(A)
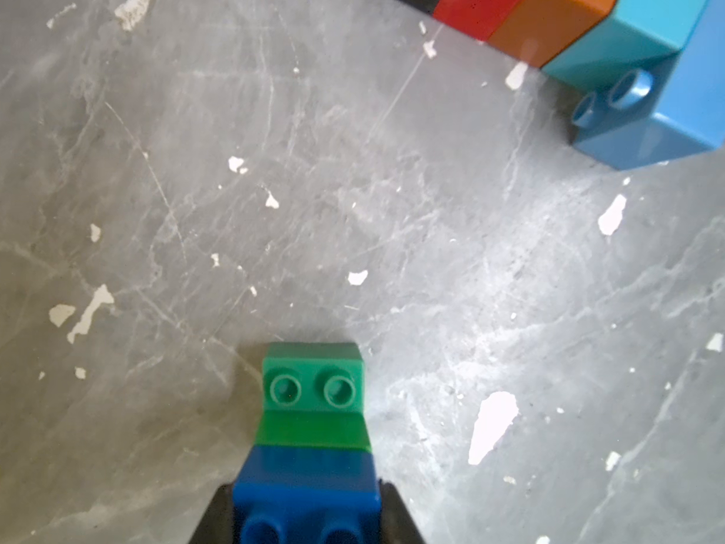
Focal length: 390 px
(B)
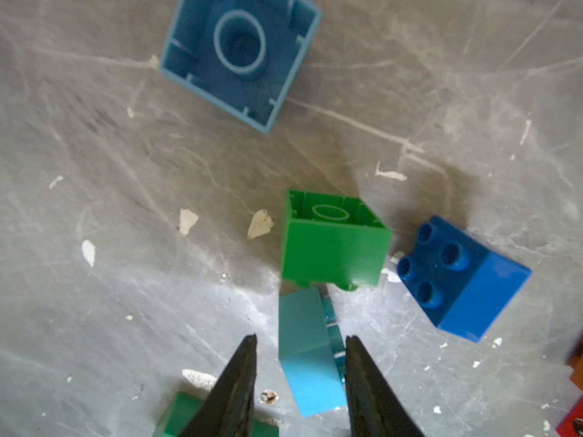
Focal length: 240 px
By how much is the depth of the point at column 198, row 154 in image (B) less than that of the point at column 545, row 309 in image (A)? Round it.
5 centimeters
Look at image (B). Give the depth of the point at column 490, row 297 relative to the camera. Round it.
approximately 8 centimeters
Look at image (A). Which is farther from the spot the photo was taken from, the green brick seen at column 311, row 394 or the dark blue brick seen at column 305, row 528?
the green brick
